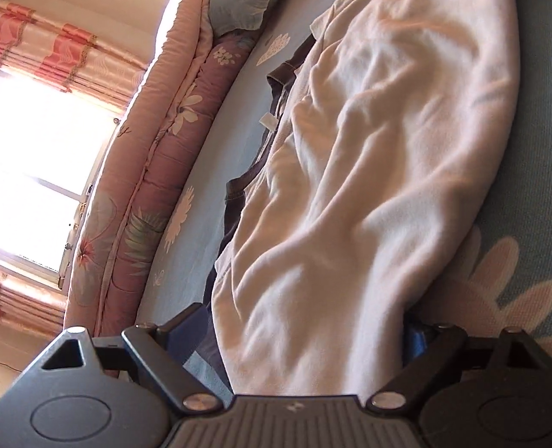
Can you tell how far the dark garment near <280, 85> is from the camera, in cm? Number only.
38.0
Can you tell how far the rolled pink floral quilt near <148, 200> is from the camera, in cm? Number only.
75.7
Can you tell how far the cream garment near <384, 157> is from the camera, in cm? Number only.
16.8
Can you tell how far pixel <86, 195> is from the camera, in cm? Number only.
209.5
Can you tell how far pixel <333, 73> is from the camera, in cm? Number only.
24.1
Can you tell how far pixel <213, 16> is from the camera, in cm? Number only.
73.5
